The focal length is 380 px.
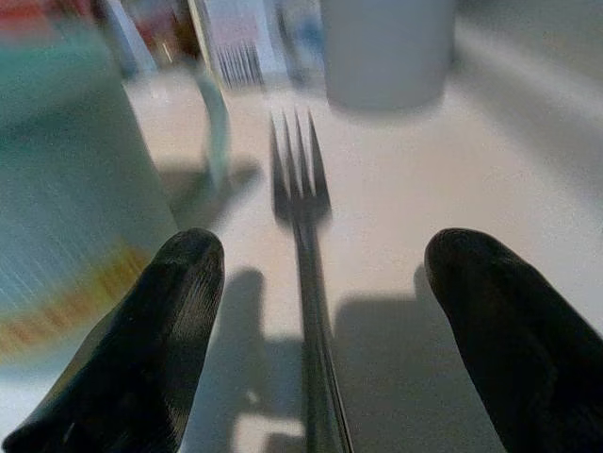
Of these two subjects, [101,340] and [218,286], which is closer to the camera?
[101,340]

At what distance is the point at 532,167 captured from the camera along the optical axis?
0.173 meters

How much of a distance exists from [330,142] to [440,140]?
62mm

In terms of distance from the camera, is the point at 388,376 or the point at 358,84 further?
the point at 358,84

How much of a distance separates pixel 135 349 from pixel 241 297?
0.079 metres

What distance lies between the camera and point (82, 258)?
104 mm

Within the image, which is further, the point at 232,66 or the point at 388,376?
the point at 232,66

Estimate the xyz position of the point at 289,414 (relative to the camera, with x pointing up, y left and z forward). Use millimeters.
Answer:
(-52, 3, 104)

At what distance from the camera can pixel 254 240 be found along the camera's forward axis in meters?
0.162

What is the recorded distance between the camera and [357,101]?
22.3 centimetres

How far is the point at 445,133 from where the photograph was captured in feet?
0.722

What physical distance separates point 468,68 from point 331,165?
105 millimetres

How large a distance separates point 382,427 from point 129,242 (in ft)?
0.292

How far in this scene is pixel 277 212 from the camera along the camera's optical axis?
0.175m

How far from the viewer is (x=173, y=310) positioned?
0.068 meters

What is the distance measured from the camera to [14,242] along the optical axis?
0.289 ft

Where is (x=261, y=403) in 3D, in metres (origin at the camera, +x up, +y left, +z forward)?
(-0.051, 0.011, 0.107)
